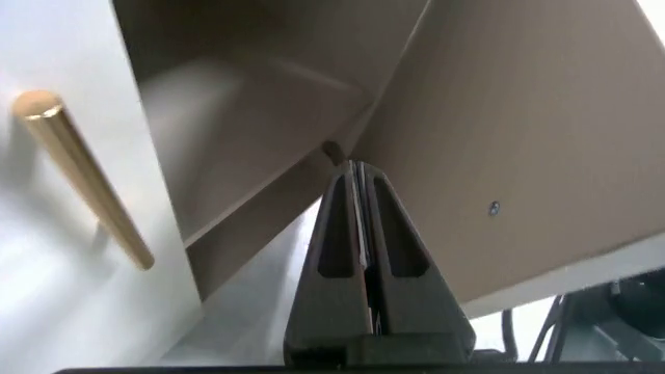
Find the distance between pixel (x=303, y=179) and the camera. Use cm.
around 75.3 cm
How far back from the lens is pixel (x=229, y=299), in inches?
around 29.3 in
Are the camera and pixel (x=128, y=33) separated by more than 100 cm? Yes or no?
no
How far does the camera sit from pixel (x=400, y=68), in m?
around 0.454 m
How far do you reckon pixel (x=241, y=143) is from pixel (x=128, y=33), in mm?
around 245 mm
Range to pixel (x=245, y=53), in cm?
around 50.9 cm
